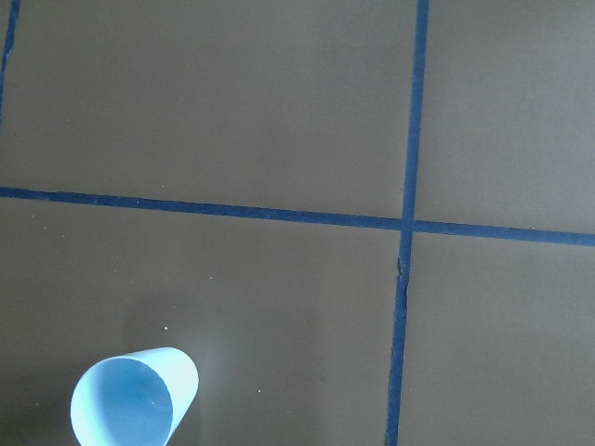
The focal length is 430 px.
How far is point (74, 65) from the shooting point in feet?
1.361

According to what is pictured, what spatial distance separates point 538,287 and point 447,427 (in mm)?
141

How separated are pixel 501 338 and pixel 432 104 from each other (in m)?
0.210

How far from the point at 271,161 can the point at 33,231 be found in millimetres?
236

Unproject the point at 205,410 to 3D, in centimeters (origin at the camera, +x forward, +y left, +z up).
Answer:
(38.0, 8.2, -16.7)

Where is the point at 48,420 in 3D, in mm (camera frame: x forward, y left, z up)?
(392, 229, -183)

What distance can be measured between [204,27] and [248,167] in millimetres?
141

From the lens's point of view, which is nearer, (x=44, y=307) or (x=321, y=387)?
(x=321, y=387)

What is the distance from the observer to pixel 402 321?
37.0cm

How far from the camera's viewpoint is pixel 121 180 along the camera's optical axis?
1.319ft

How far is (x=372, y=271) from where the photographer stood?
37.5 cm

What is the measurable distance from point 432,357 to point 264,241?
17.6 centimetres

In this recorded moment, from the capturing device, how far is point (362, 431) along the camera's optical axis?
367mm

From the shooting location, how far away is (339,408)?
1.213 ft

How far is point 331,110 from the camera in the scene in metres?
0.388

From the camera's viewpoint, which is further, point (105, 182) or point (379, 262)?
point (105, 182)

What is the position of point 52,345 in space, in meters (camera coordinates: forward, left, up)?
(0.397, 0.228, -0.115)

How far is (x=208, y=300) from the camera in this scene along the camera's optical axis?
0.387 metres

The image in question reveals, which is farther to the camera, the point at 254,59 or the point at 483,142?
the point at 254,59

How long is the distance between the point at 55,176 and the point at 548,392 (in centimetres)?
47.9

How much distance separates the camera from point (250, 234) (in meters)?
0.387
